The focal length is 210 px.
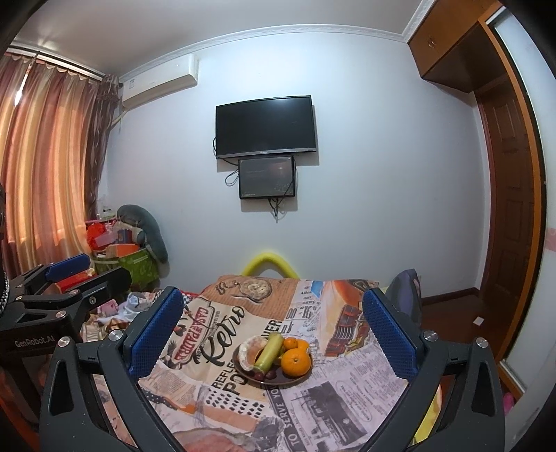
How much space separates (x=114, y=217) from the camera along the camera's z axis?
166.6 centimetres

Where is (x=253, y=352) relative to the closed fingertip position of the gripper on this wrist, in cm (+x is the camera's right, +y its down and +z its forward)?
(-4.3, 24.1, 30.6)

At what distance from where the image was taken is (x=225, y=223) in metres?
1.620

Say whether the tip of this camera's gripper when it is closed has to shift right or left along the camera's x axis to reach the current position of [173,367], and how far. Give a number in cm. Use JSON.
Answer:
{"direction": "left", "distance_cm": 24.4}

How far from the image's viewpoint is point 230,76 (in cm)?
142.5

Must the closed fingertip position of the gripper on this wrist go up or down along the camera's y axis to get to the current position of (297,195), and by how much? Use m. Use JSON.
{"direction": "up", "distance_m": 0.287}

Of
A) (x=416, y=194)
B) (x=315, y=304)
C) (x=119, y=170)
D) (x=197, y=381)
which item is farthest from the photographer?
(x=119, y=170)

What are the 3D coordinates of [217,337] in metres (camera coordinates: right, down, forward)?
(-0.156, 0.307, 0.547)

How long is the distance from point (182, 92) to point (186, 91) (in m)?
0.037

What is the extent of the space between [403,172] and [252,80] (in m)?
1.386

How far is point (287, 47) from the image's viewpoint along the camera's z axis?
131.6 cm

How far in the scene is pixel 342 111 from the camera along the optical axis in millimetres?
1369

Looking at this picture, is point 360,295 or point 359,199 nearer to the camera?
point 360,295

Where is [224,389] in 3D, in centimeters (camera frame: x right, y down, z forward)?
(-10.3, 34.3, 36.4)

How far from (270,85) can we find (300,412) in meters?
1.853

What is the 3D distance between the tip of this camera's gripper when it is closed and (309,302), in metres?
0.652

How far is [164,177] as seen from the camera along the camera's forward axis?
163.2 centimetres

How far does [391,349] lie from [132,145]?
2265mm

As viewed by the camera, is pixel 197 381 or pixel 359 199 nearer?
pixel 197 381

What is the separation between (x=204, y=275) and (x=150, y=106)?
1662 millimetres

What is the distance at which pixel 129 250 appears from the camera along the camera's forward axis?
141.9 centimetres

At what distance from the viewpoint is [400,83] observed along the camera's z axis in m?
1.238

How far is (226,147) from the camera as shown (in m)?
1.457

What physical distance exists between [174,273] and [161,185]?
0.785 metres

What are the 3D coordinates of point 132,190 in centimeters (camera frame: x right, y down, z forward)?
(-130.7, -37.6, 169.1)

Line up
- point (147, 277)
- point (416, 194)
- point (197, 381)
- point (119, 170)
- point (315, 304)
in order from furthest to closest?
1. point (119, 170)
2. point (147, 277)
3. point (416, 194)
4. point (315, 304)
5. point (197, 381)

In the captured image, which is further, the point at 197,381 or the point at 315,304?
the point at 315,304
